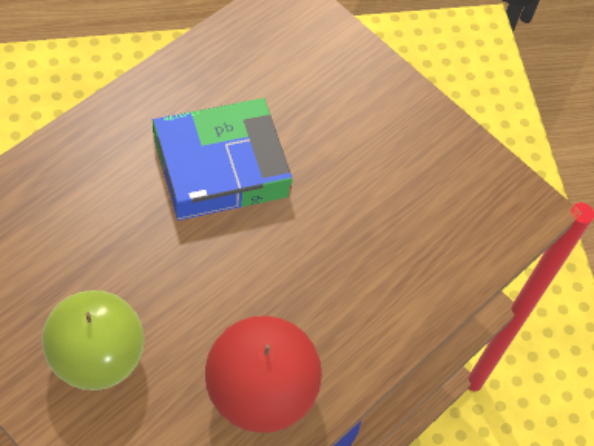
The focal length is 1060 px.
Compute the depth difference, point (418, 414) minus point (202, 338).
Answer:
roughly 33.5 centimeters
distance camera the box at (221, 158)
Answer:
roughly 74.1 centimeters
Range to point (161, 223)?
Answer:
roughly 74.1 centimeters
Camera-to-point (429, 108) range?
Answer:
roughly 81.0 centimeters
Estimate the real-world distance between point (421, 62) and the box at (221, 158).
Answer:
roughly 58.5 centimeters
